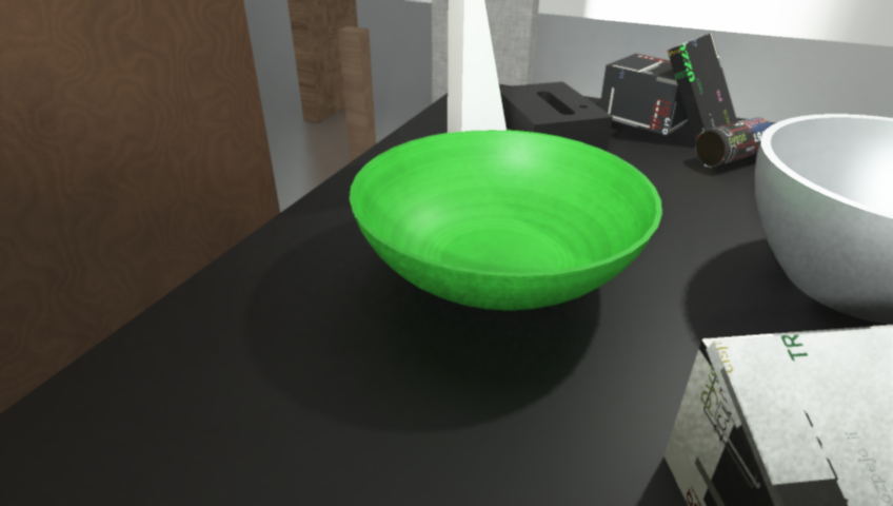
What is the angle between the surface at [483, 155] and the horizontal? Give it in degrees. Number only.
63

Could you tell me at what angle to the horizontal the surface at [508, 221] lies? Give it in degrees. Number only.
11

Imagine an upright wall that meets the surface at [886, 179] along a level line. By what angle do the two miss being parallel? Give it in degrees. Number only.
22

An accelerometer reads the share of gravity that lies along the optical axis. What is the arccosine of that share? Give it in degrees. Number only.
56

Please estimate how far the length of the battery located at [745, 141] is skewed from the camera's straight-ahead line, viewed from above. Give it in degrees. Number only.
63

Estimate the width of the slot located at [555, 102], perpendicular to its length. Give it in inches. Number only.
0.5

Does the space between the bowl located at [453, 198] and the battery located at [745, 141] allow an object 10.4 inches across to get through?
No

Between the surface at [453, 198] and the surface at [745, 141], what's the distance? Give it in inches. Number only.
10.4

